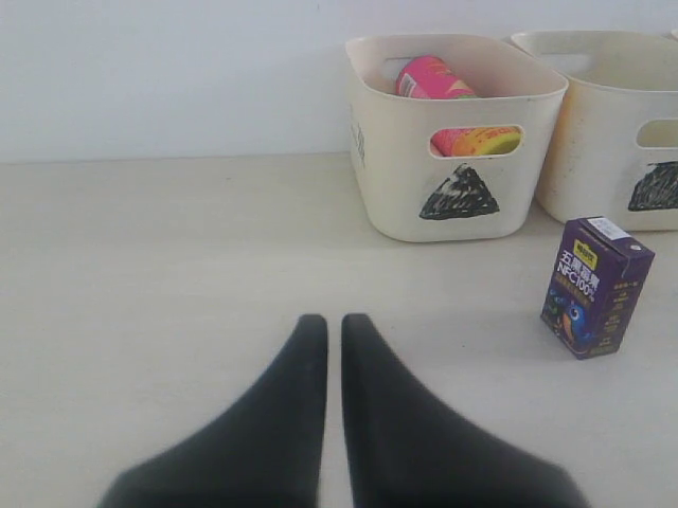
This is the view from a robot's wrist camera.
Q: What's the span of the purple carton located at 594,287 along its longest direction? (in cm) Roughly is fine.
A: 9
Q: Can you tell how far the purple carton located at 594,287 is from the camera? (in cm) Roughly is fine.
A: 35
